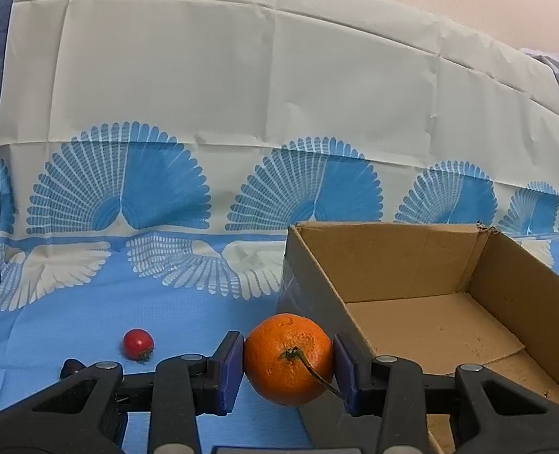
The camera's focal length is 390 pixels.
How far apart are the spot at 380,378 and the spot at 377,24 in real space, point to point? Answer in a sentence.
The estimated distance from the spot at 377,24 to the spot at 380,378 is 25.5 inches.
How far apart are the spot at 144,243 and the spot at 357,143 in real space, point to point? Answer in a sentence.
The estimated distance from the spot at 357,143 to the spot at 144,243 is 14.7 inches.
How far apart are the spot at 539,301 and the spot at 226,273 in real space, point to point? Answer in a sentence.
The estimated distance from the spot at 226,273 to the spot at 539,301 is 15.9 inches.
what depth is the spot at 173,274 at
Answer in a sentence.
Measured from the camera, the spot at 173,274 is 19.7 inches away.
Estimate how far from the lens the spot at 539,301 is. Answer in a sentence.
The estimated depth of the spot at 539,301 from the camera is 15.1 inches.
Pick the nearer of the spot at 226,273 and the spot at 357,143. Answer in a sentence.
Comparing how far the spot at 226,273 and the spot at 357,143 are from the camera, the nearer is the spot at 226,273.
